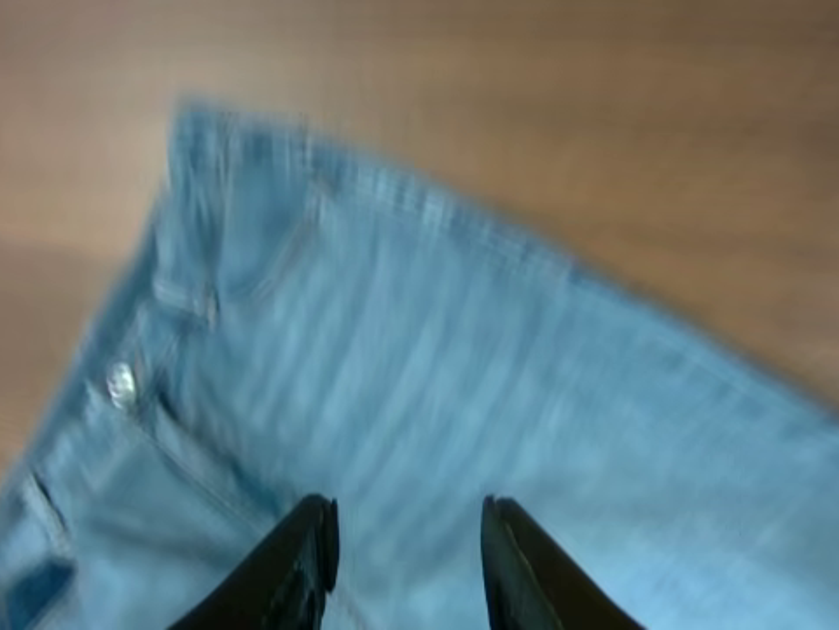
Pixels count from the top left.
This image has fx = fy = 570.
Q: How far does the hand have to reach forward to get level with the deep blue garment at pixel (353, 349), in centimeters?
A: The remaining forward travel before the fingers are even with the deep blue garment at pixel (353, 349) is 21.5 cm.
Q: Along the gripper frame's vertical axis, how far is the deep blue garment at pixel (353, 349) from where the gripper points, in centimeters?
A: The up/down offset of the deep blue garment at pixel (353, 349) from the tool axis, in the end effector's frame, is 8.3 cm down.
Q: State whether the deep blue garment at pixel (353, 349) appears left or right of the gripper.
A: To grasp the deep blue garment at pixel (353, 349), the jaws have to slide left.
